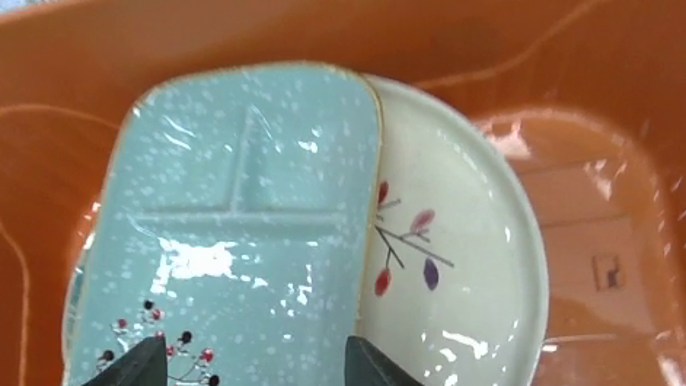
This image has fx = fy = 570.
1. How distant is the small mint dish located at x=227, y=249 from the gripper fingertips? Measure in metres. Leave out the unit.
0.121
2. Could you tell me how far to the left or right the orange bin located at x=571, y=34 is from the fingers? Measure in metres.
right 0.142
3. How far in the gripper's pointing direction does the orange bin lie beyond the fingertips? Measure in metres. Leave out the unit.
0.170
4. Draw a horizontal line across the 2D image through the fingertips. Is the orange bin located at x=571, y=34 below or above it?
above
